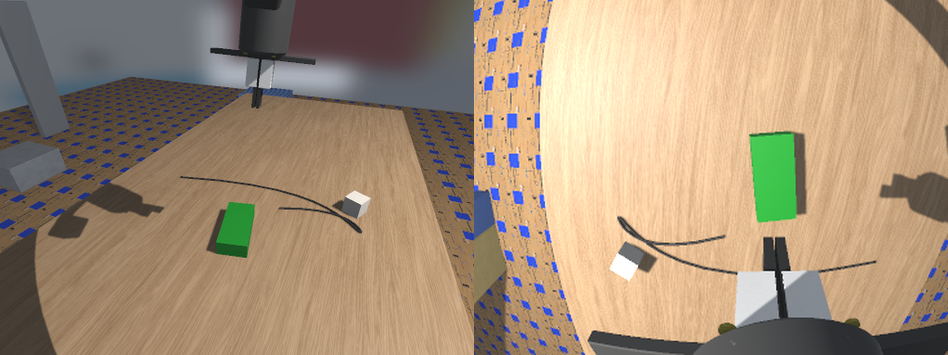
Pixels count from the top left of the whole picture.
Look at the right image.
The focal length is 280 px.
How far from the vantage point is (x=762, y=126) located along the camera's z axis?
15.38 inches

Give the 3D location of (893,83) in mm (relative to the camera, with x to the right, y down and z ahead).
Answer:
(271, -155, 350)

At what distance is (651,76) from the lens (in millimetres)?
382

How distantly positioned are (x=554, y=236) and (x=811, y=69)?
20.62 inches

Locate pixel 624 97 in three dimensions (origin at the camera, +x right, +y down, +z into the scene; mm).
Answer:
(-130, -119, 394)

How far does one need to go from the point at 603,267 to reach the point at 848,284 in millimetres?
467

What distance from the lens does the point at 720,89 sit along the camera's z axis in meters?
0.381

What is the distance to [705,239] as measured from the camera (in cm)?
44.5

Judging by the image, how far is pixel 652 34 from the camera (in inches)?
14.35

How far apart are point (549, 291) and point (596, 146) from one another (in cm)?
177.8

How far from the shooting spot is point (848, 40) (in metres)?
0.341

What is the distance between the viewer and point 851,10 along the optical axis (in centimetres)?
32.7

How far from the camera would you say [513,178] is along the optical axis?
142.6 cm

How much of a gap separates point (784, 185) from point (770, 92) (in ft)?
0.438
